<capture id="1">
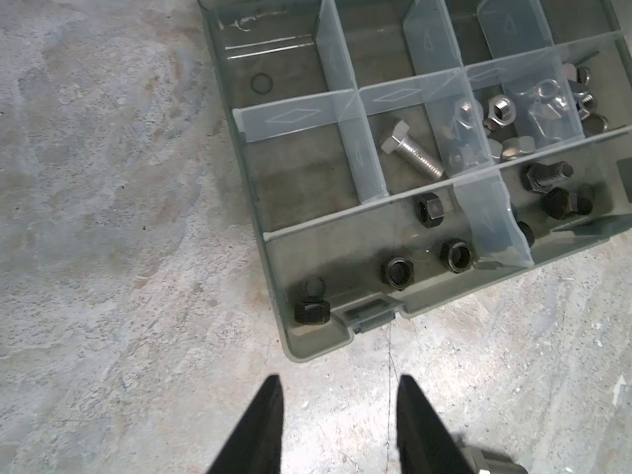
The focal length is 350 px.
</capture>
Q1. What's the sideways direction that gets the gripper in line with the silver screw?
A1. Right

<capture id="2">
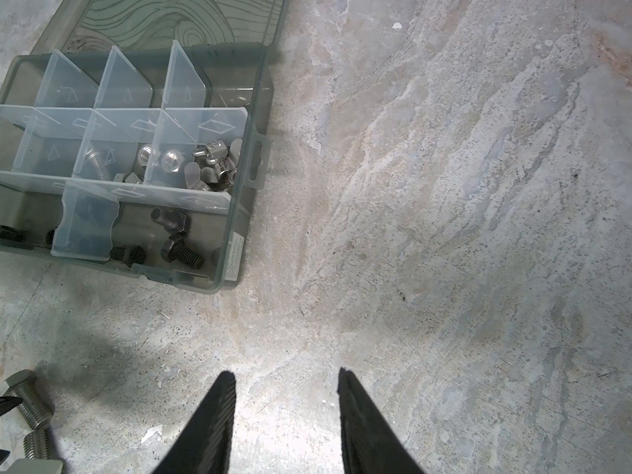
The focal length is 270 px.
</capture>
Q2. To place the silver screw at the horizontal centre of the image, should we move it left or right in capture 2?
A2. Right

